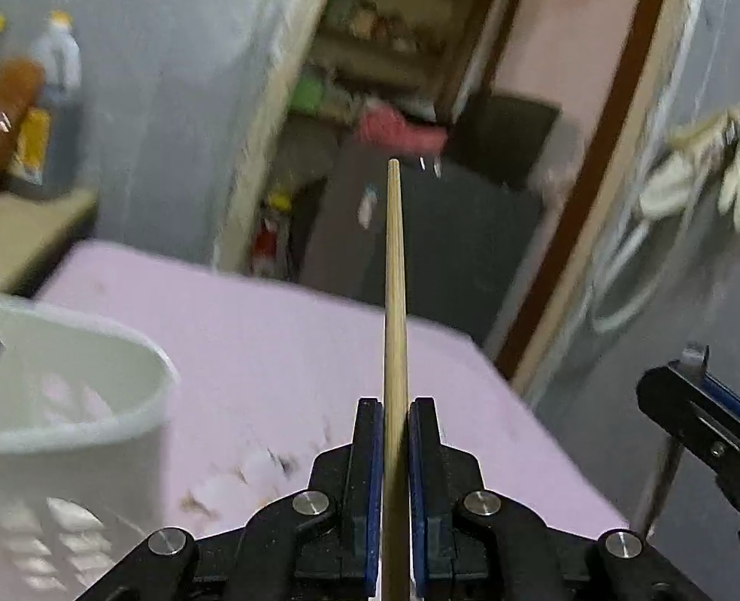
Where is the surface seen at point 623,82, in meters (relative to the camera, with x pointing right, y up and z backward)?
(0.565, 0.491, -0.839)

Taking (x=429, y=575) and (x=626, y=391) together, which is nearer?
(x=429, y=575)

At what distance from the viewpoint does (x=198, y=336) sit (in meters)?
0.374

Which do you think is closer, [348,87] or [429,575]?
[429,575]

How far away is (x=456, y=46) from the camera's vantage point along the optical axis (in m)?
1.804

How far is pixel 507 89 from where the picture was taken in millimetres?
1604

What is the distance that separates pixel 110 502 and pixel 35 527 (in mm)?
30

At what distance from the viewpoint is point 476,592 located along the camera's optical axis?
0.213 feet

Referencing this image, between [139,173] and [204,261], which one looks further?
[204,261]

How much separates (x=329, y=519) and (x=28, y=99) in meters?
0.629

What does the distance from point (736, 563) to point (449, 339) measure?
713 mm

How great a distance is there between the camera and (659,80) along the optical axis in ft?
2.484

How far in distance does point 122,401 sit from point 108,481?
4.5cm

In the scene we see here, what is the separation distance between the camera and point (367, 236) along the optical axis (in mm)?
1208

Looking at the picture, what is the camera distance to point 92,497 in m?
0.113

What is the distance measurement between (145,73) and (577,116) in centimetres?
116.8

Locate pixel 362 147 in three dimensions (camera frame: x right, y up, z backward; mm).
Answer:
(-24, 454, -1321)

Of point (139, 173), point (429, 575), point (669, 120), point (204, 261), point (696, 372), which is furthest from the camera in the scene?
point (669, 120)

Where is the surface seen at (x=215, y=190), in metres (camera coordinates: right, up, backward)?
(-0.238, 0.168, -0.668)

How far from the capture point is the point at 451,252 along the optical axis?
1252 mm

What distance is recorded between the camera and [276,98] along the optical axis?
635 millimetres

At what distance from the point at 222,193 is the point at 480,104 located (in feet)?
3.793

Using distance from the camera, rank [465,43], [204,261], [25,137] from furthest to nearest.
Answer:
[465,43]
[204,261]
[25,137]
